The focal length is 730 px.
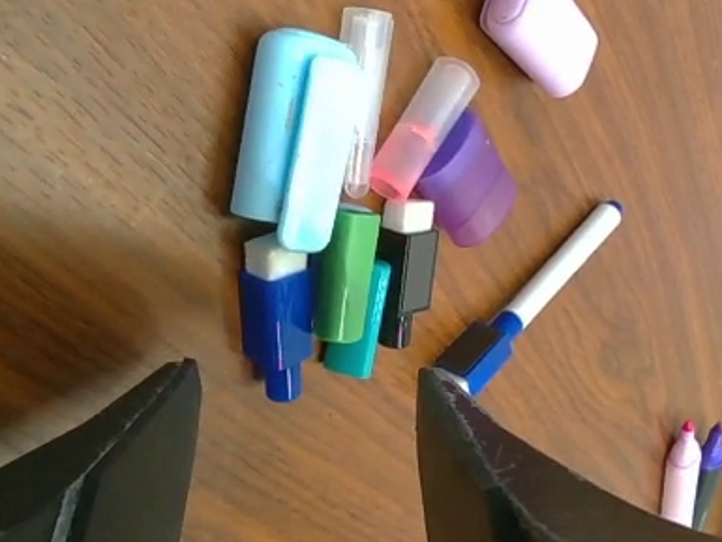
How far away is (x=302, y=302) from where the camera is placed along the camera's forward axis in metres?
0.17

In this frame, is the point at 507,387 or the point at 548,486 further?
the point at 507,387

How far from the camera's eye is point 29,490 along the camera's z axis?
8.3 cm

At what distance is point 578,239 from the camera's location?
0.869ft

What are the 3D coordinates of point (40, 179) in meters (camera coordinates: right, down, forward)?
(-0.058, -0.017, 0.129)

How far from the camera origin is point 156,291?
15.3 cm

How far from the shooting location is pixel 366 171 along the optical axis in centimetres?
17.8

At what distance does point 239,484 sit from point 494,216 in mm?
99

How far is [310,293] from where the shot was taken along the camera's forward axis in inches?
6.65

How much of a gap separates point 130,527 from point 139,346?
58 mm

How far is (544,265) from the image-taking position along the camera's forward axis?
25.8 cm

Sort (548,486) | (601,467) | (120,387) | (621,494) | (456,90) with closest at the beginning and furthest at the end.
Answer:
(548,486)
(120,387)
(456,90)
(601,467)
(621,494)

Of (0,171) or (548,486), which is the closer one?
(548,486)

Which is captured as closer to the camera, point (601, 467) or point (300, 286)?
point (300, 286)

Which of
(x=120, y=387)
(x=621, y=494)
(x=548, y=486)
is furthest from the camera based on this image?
(x=621, y=494)

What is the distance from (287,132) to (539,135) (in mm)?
119

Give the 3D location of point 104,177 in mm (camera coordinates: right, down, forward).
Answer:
(-49, -18, 138)

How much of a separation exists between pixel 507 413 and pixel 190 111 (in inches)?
7.01

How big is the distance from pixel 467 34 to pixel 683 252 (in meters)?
0.21

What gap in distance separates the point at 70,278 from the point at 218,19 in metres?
0.06

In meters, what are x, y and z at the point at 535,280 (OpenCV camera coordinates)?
(0.060, 0.003, 0.254)

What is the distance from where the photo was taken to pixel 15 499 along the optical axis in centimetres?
8.0

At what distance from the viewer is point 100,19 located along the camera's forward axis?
129mm
